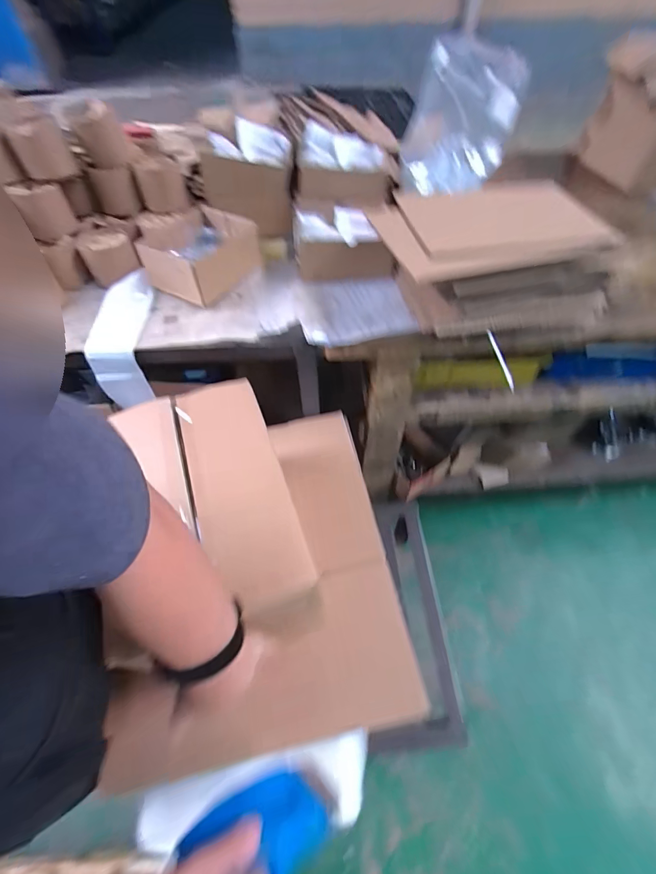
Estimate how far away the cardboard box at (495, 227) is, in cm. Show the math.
Endpoints: (382, 241), (603, 220)
Actual span ≈ 37.3 cm
Span in pixels = √((603 − 382)² + (241 − 220)²) = 222 px
Focal length ≈ 380 px
Depth = focal length × actual span ÷ span in pixels = 380 × 37.3 ÷ 222 = 63.8 cm
